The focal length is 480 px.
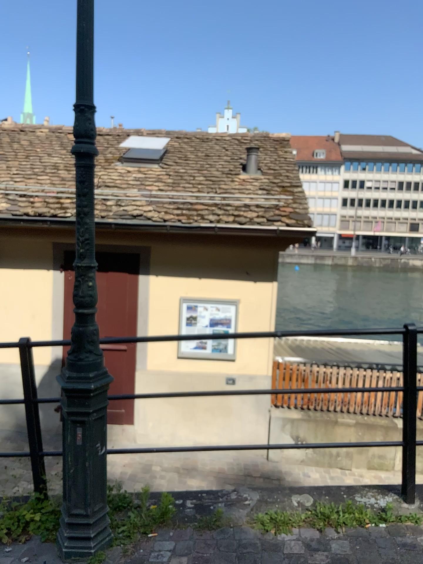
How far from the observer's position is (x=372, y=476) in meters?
2.76

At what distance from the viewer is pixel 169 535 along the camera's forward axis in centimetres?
238

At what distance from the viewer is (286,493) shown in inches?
104

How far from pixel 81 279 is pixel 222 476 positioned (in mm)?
1522

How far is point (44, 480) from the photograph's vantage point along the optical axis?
2646 mm

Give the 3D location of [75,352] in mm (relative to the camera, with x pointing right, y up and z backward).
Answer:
(-620, -325, -2148)

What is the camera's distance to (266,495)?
104 inches

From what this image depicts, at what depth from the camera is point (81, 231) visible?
6.86 feet

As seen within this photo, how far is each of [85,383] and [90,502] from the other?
23.0 inches

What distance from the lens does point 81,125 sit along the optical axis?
6.65 ft

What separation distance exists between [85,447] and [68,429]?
12 cm

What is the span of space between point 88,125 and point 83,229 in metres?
0.44

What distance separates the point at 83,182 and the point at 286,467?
80.1 inches

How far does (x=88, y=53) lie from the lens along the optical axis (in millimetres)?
1873

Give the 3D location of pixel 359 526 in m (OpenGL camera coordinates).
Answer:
(0.73, -1.23, -2.38)

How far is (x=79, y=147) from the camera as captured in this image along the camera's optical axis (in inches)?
77.3

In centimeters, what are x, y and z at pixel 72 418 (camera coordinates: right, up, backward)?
(-63, -63, -216)
